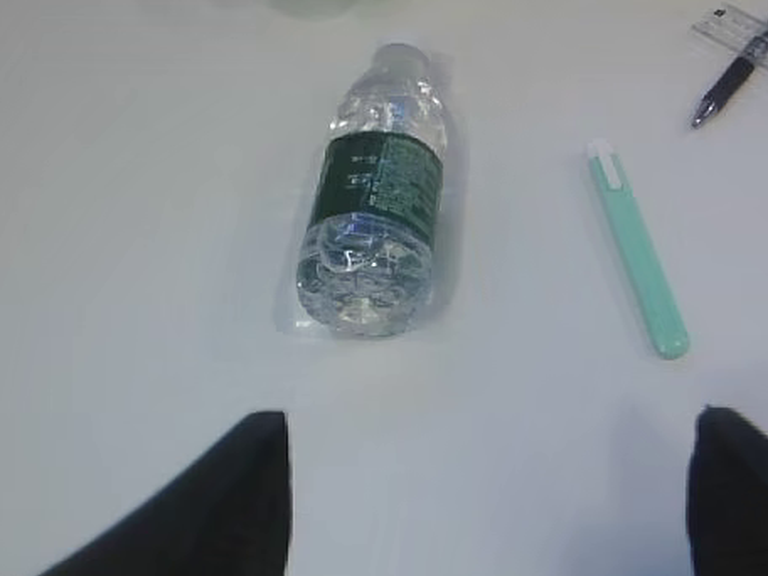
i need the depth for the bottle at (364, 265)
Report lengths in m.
0.355
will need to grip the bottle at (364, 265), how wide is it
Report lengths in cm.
5.6
